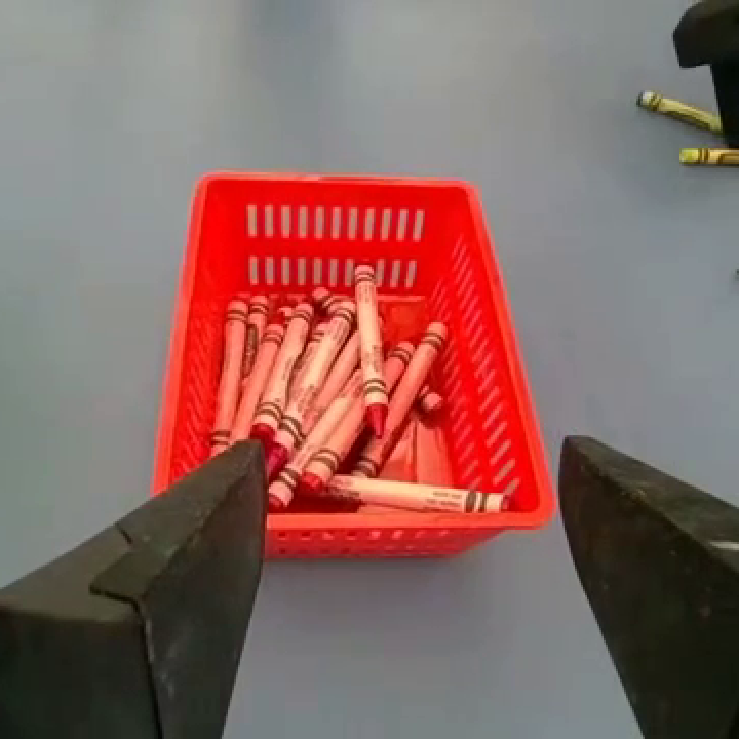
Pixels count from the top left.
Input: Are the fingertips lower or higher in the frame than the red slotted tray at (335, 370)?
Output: lower
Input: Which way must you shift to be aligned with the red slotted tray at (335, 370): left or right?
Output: left
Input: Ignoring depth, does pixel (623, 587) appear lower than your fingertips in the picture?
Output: yes
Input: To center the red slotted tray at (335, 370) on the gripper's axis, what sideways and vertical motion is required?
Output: left: 16 mm, down: 34 mm
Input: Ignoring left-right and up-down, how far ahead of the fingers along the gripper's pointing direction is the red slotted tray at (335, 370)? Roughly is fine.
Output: 142 mm
